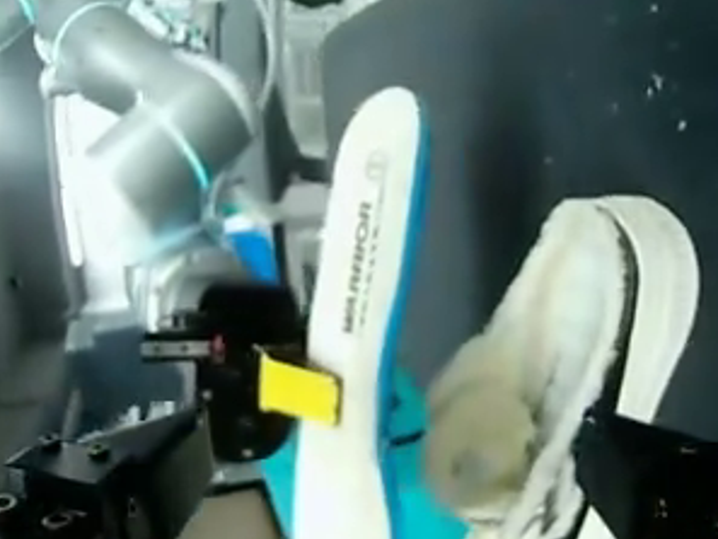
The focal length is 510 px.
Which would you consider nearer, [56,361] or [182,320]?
[182,320]

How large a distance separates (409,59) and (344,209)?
0.290 m

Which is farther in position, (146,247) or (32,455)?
(146,247)

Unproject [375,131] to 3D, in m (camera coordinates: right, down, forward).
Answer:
(0.006, -0.053, 0.191)

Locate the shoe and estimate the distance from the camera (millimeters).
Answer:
(559, 375), 289 millimeters

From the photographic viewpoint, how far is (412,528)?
407mm

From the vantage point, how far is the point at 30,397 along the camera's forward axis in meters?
3.877

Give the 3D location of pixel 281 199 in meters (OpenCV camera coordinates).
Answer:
(-0.205, -0.183, 1.332)

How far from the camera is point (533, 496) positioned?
0.622ft

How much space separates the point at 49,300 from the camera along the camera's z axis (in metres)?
4.427

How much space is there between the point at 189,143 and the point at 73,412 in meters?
4.604

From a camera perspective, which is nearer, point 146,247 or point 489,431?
point 489,431

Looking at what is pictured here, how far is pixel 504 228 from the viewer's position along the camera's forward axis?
13.67 inches

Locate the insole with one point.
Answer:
(359, 375)

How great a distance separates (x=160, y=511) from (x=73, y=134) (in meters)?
4.893

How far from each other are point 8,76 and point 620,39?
4.963 m

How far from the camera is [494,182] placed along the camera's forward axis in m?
0.349

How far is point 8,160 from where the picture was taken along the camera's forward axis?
381.4 centimetres

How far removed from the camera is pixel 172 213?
0.403m
